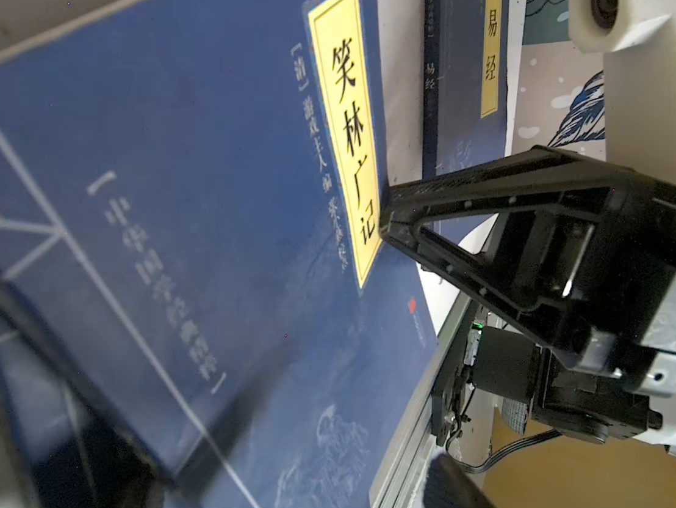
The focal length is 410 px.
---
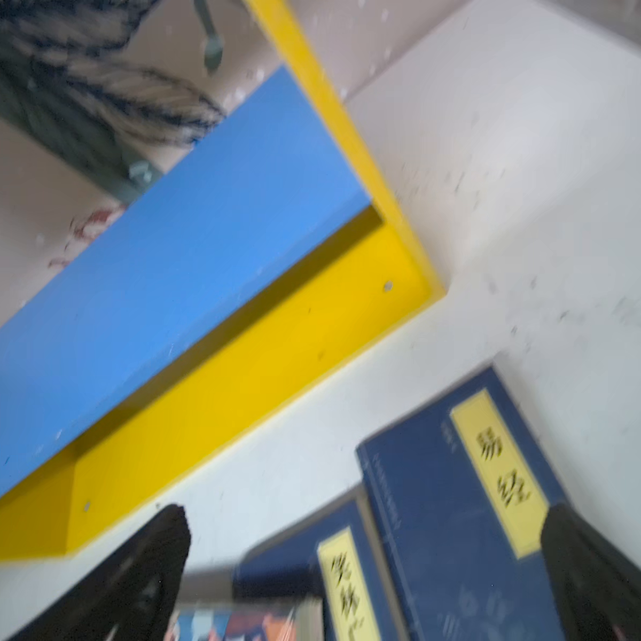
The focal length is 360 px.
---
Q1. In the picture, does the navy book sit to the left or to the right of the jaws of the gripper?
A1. Right.

